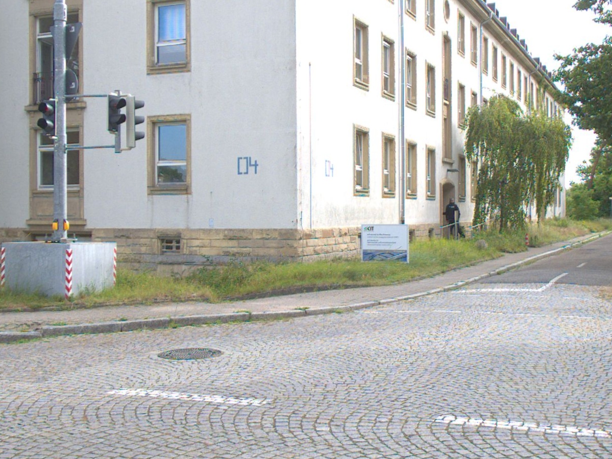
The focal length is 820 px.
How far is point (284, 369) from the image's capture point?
331 inches

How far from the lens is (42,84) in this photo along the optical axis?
88.1 ft

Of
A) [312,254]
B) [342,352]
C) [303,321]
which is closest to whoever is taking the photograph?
[342,352]

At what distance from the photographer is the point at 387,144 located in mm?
31065

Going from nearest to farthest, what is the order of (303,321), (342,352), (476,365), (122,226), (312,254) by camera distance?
1. (476,365)
2. (342,352)
3. (303,321)
4. (312,254)
5. (122,226)

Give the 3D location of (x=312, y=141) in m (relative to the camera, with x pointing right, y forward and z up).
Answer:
(0.20, 23.96, 2.44)

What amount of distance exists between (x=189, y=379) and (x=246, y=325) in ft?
15.7

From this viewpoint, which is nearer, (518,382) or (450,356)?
(518,382)

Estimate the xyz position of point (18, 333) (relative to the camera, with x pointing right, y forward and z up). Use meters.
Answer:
(-4.20, 12.17, -1.45)

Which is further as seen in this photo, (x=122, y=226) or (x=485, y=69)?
(x=485, y=69)

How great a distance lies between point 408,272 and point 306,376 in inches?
485

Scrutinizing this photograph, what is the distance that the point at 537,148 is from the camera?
125ft

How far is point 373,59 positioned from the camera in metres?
28.7

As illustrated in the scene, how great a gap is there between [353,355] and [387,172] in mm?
21826

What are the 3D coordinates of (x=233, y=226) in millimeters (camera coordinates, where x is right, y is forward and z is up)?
(-2086, 23811, 88)

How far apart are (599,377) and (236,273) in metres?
14.3

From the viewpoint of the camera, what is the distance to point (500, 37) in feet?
164

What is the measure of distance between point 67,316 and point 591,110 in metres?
19.6

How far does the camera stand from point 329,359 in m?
9.02

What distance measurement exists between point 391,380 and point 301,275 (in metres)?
12.2

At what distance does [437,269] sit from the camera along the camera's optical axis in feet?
72.3

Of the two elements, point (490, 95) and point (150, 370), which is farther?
point (490, 95)

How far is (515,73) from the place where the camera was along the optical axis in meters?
56.0
